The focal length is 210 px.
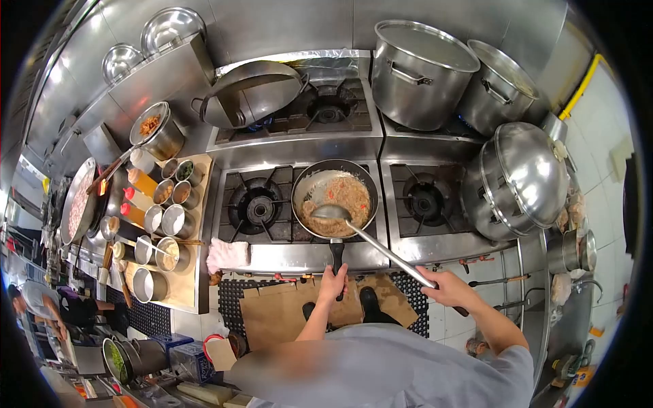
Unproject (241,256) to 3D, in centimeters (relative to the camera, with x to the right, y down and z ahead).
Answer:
(-27.5, 18.3, 69.9)

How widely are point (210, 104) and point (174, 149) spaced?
0.279m

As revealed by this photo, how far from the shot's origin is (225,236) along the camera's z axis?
73.9cm

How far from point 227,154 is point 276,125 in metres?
0.279

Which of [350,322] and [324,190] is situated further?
[350,322]

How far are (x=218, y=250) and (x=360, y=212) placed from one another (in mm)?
537

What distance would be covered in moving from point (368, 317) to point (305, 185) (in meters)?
0.918

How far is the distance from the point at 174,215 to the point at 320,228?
558 millimetres

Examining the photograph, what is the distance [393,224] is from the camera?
2.400 ft

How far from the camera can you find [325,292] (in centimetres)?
49.9

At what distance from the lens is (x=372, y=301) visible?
1218mm

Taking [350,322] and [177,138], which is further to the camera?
[350,322]

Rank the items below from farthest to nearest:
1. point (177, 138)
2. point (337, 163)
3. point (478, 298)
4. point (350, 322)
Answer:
point (350, 322) → point (177, 138) → point (337, 163) → point (478, 298)

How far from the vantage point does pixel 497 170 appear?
18.40 inches

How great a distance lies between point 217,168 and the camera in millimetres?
835

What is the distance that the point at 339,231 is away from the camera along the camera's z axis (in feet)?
2.249

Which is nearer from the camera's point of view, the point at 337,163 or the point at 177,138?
the point at 337,163

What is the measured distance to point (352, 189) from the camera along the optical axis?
2.448 feet

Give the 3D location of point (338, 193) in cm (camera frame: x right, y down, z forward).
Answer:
(7.0, -4.2, 74.3)

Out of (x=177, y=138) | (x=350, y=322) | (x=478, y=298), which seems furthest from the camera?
(x=350, y=322)

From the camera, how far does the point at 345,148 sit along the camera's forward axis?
34.79 inches

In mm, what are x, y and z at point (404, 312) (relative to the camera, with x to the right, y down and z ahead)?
(583, 723, 1202)

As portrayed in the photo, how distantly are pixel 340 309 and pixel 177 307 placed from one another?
2.977ft
